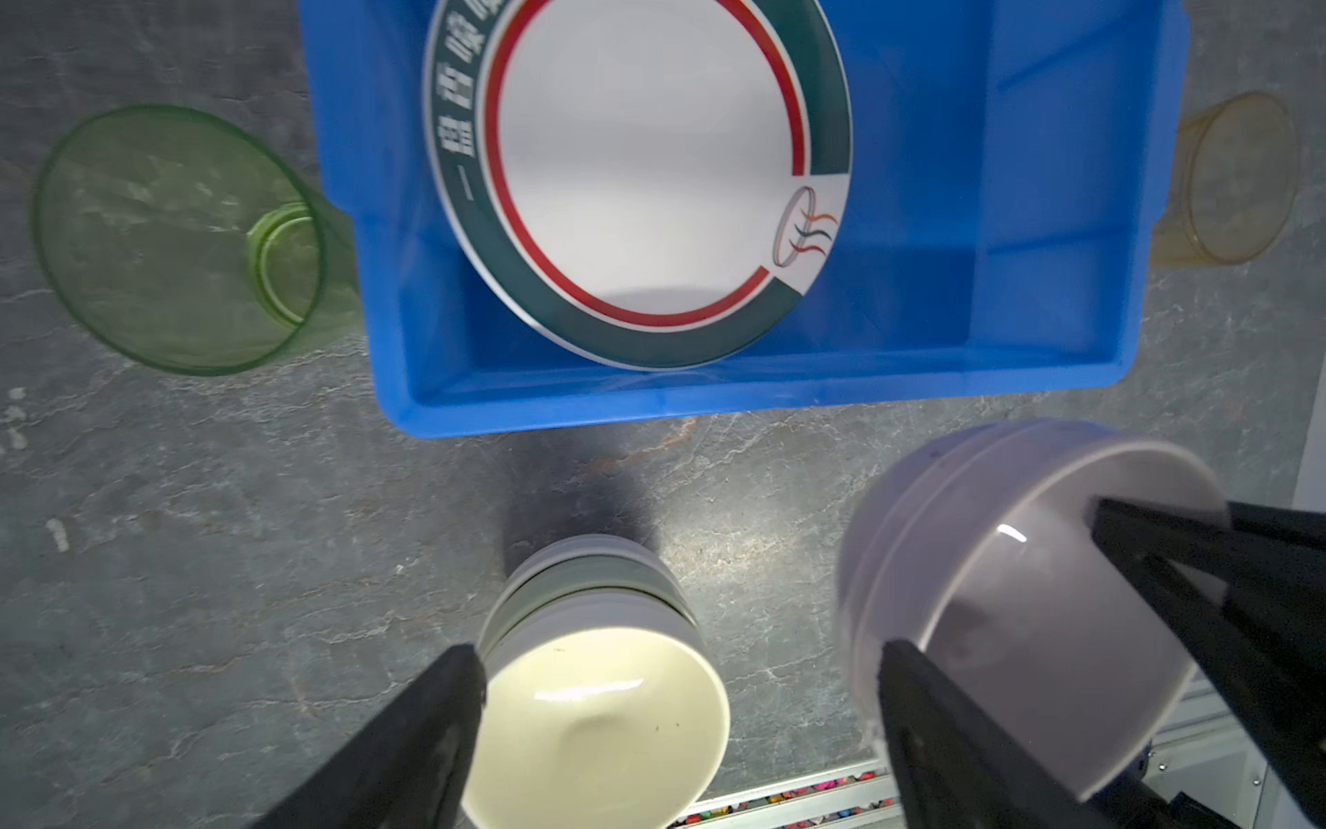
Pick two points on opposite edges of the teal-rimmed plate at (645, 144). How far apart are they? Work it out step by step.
Actual size ≈ 19.7 cm
Edge pixels: (437, 185), (849, 185)
Size in the image = 849 - 437 = 412 px
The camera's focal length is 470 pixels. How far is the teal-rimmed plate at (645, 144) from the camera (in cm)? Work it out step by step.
Depth = focal length · actual size / size in the image = 470 · 19.7 / 412 = 22.5 cm
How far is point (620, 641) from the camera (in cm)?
18.8
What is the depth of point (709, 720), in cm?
21.3
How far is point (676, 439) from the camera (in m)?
0.303
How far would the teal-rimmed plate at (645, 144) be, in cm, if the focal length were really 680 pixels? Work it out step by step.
Depth = focal length · actual size / size in the image = 680 · 19.7 / 412 = 32.5 cm
